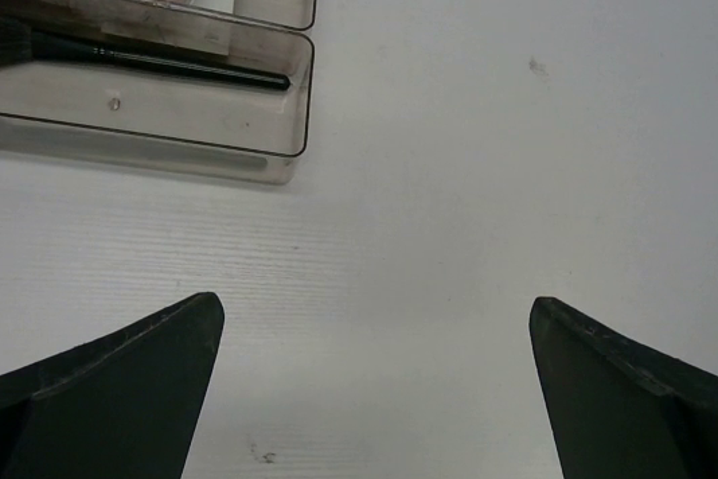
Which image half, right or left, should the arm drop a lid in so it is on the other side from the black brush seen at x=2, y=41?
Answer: right
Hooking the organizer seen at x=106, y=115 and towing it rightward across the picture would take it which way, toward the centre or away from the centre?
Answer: toward the centre
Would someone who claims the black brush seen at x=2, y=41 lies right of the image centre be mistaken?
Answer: yes
